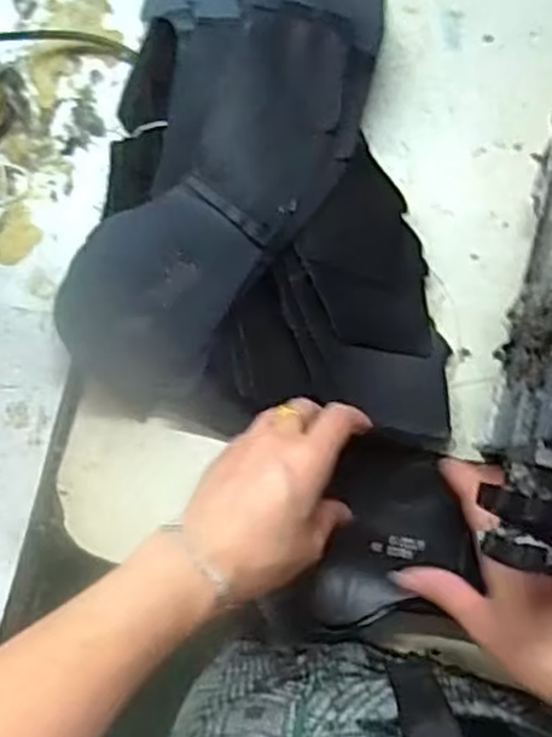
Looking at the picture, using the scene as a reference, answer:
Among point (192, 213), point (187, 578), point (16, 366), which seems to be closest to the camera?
point (187, 578)

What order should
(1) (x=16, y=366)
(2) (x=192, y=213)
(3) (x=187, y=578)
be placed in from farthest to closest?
1. (1) (x=16, y=366)
2. (2) (x=192, y=213)
3. (3) (x=187, y=578)

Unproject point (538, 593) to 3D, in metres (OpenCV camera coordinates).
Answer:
(0.131, 0.113, 0.407)

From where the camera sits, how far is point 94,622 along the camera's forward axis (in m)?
0.338

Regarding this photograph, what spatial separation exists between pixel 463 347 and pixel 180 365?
0.626 feet

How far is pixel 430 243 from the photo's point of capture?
1.833ft

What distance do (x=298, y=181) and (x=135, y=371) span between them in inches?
6.34

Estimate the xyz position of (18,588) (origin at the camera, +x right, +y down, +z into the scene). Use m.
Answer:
(-0.174, 0.149, 0.536)

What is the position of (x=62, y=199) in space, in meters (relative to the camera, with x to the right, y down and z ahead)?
(-0.153, -0.121, 0.564)

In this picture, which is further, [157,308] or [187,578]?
[157,308]

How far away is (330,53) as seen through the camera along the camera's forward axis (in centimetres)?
51.1

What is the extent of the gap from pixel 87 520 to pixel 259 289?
198 mm

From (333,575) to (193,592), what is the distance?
163 millimetres

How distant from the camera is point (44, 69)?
57.8 cm

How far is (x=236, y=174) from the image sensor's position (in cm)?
49.7

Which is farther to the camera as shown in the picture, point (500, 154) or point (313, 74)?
point (500, 154)

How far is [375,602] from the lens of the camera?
1.607 feet

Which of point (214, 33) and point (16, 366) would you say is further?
point (16, 366)

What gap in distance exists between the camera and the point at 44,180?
1.851ft

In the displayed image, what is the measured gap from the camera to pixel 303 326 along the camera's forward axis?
519 millimetres

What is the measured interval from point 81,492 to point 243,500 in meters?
0.192

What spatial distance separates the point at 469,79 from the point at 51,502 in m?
0.422

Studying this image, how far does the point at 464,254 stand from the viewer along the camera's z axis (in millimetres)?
555
